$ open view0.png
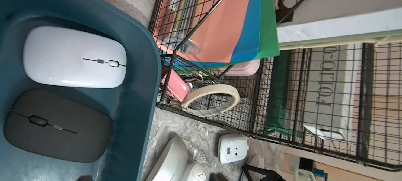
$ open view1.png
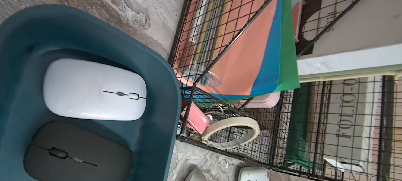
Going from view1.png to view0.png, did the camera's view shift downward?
yes
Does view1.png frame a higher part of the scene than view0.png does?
yes
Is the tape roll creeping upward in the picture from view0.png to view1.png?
no
